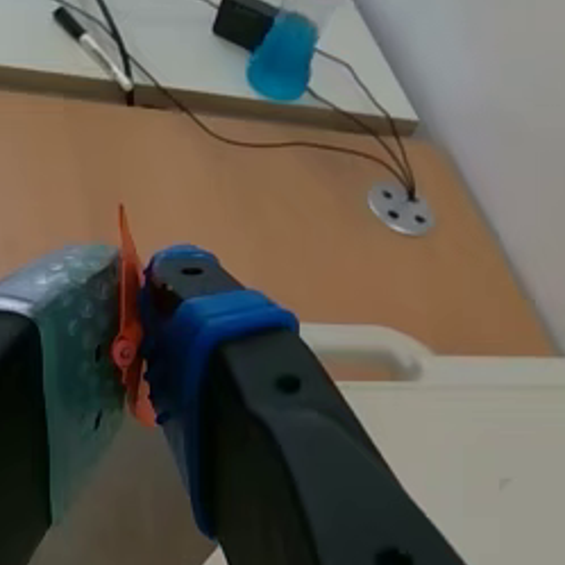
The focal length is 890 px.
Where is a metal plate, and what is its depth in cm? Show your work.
Position in the image: (407, 216)
Edge pixels: (371, 191), (433, 228)
Size in the image = √((433 - 371)² + (228 - 191)²) = 72 px
Actual size ≈ 7.2 cm
Depth = focal length · actual size / size in the image = 890 · 7.2 / 72 = 89.0 cm
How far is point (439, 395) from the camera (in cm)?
42.3
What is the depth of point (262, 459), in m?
0.084
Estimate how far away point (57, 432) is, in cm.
11.1
